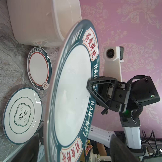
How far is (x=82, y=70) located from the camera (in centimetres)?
17.1

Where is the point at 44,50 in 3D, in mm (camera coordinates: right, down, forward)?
(-178, -137, 500)

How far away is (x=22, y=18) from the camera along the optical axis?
12.63 inches

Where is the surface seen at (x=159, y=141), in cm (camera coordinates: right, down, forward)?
(51.6, 36.8, 72.9)

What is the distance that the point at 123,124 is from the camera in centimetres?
34.1

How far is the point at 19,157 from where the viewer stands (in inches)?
2.57

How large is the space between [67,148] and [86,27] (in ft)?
0.47

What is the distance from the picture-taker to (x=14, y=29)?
1.116ft

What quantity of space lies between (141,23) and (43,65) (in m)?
0.63

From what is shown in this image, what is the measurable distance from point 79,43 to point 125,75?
67.0cm

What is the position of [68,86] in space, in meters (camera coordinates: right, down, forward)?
(-0.016, 0.007, 0.140)

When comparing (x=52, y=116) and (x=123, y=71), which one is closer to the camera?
(x=52, y=116)

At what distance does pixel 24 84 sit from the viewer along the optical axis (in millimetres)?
392

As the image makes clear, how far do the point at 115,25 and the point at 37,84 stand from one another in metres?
0.59

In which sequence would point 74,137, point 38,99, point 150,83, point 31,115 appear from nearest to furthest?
point 74,137, point 150,83, point 31,115, point 38,99

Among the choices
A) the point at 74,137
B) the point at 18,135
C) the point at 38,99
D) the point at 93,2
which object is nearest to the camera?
the point at 74,137

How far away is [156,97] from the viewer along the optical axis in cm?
27.5

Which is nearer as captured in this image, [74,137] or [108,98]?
[74,137]

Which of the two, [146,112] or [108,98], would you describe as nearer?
[108,98]

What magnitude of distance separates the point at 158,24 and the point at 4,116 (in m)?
0.86

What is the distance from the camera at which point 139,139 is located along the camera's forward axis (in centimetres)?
41.8

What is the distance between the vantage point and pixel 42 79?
1.602 ft

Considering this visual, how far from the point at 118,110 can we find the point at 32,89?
32.5 centimetres
